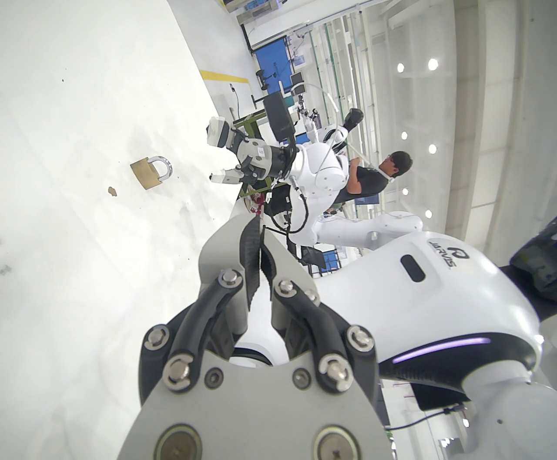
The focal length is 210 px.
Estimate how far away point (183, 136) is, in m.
0.491
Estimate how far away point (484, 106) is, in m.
3.431
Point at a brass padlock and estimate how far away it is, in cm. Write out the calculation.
Location: (144, 170)
Endpoints: (147, 158), (159, 184)
Size in pixels = sqrt((159 - 147)^2 + (184 - 158)^2) = 29 px
Physical size: about 4.3 cm
Depth = focal length * physical size / size in pixels = 210 * 4.3 / 29 = 31.1 cm
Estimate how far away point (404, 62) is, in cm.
421.1
